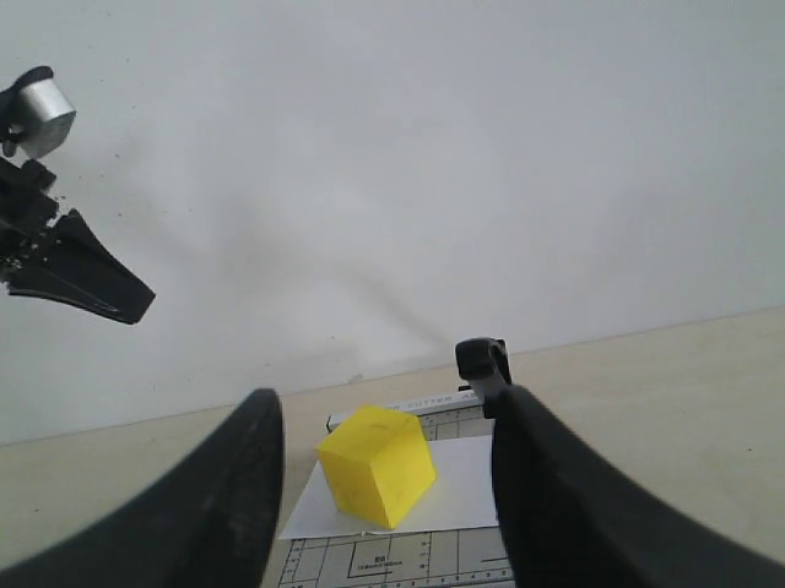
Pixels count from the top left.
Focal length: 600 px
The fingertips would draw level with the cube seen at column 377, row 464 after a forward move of 10.4 inches.
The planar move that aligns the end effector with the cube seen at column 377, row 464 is 0.2 inches left and 8.6 inches down.
